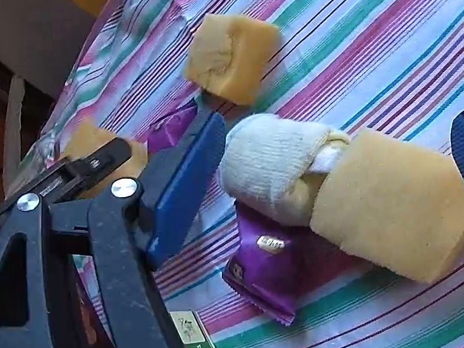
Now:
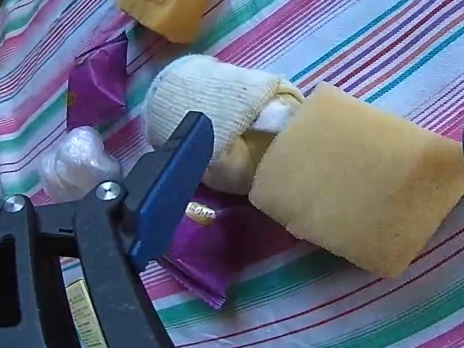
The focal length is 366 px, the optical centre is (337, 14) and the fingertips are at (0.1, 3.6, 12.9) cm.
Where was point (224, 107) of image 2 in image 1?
[285, 155]
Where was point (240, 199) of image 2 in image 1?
[304, 230]
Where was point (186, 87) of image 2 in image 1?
[253, 142]
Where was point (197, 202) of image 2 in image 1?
[268, 235]
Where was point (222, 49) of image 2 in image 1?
[282, 107]
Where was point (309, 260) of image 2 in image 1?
[365, 277]
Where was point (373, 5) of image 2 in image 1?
[405, 55]
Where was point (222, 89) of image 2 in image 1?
[283, 140]
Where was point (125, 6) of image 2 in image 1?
[192, 76]
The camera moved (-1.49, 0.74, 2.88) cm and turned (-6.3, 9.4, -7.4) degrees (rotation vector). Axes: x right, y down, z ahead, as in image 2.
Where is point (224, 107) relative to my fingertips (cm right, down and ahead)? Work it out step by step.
Same point in image 1: (285, 155)
Lens distortion: too large to triangulate
Depth by eye ≈ 13.6 cm
Right of the camera ≈ -4.5 cm
Down from the camera ≈ 3.6 cm
Offset = (right, down, depth) − fingertips = (-4.5, 3.6, 13.6) − (0.1, 3.6, 12.9) = (-4.6, 0.0, 0.7) cm
Between the fingers? maybe
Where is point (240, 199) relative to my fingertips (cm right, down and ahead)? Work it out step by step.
Same point in image 1: (304, 230)
Lens distortion: too large to triangulate
Depth by eye ≈ 14.7 cm
Right of the camera ≈ -4.4 cm
Down from the camera ≈ 8.4 cm
Offset = (right, down, depth) − fingertips = (-4.4, 8.4, 14.7) − (0.1, 3.6, 12.9) = (-4.5, 4.8, 1.8) cm
Between the fingers? no
